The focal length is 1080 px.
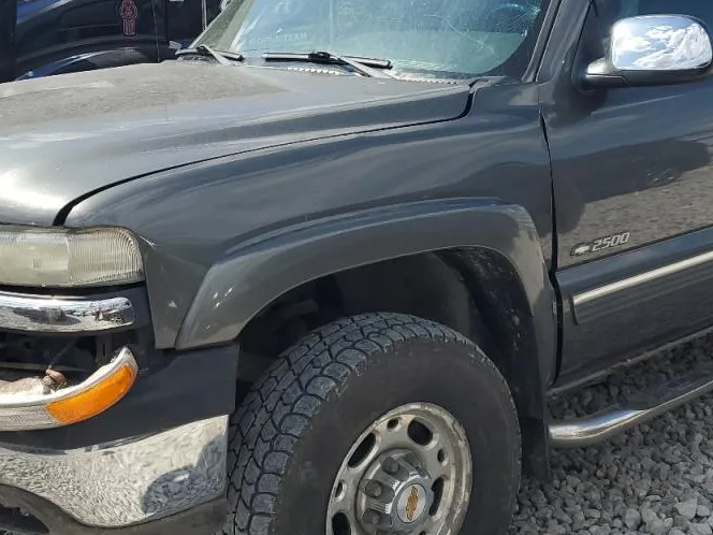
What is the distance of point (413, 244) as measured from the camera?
258cm

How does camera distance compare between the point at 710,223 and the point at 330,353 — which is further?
the point at 710,223

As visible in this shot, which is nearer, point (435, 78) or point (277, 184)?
point (277, 184)

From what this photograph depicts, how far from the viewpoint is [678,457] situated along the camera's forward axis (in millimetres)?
3797

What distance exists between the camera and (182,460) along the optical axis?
2288 millimetres

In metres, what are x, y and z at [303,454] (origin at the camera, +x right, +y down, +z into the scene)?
(-0.11, 0.41, 2.40)

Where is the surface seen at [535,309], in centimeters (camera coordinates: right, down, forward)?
(48, 11, 286)

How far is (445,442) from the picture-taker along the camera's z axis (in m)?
2.73

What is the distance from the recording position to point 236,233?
230cm

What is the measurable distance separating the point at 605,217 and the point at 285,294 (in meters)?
1.03

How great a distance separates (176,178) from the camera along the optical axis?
2278 millimetres

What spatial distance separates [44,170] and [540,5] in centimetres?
149

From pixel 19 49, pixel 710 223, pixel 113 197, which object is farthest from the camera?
pixel 19 49

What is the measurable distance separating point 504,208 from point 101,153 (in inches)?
39.6

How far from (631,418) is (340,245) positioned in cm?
118

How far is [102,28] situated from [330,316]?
421 cm

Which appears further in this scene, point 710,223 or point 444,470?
point 710,223

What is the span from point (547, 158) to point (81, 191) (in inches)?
49.6

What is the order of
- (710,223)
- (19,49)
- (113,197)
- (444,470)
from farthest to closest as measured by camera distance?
(19,49), (710,223), (444,470), (113,197)

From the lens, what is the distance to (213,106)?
9.00ft

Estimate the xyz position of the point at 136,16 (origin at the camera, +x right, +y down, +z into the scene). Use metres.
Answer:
(-1.33, -1.52, 6.60)

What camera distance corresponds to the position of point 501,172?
278 cm

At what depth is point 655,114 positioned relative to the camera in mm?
3153
